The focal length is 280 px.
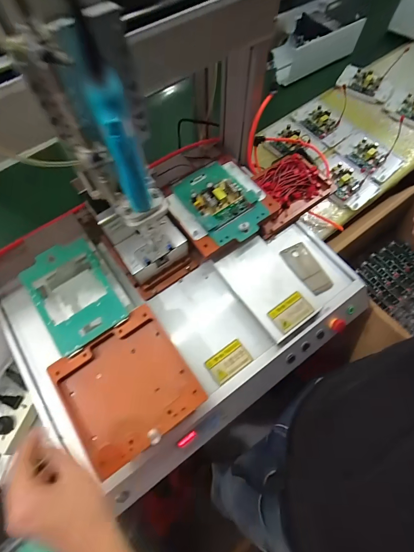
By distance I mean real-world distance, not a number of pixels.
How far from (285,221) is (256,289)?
16.6 centimetres

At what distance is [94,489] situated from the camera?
31.8 centimetres

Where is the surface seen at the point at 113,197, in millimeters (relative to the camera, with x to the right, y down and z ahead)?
(-133, -112, 405)

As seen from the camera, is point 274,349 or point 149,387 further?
point 274,349

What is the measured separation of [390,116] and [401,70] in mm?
153

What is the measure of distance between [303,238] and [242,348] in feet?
0.926

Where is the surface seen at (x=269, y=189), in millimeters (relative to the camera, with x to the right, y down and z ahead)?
(140, -194, 635)

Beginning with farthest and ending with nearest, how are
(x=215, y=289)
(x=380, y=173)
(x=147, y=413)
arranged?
1. (x=380, y=173)
2. (x=215, y=289)
3. (x=147, y=413)

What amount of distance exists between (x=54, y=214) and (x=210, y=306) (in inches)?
20.91

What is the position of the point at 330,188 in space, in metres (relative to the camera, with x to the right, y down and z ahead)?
(0.286, -0.203, 0.656)

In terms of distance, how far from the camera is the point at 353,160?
84.6 cm

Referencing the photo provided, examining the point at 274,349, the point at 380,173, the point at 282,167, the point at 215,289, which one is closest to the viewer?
the point at 274,349

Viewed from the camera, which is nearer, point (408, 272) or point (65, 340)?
point (65, 340)

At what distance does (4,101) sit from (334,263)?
1.956 ft

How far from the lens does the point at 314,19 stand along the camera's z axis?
1025 millimetres

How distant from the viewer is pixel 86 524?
0.954ft

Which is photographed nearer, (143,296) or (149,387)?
(149,387)

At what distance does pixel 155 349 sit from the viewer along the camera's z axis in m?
0.502

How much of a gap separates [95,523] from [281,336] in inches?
14.99

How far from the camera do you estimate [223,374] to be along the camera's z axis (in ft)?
1.737

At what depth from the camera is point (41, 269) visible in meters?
0.542

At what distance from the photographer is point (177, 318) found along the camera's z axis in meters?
0.576

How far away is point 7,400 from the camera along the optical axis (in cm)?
60.9
